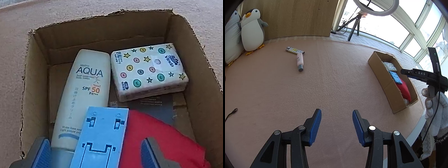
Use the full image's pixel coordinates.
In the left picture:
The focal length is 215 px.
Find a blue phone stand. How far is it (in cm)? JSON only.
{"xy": [98, 152], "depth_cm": 16.1}
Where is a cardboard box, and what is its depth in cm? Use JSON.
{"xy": [215, 89], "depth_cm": 17.0}
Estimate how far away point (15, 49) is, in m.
0.29
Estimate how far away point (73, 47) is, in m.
0.24
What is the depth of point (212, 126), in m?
0.17
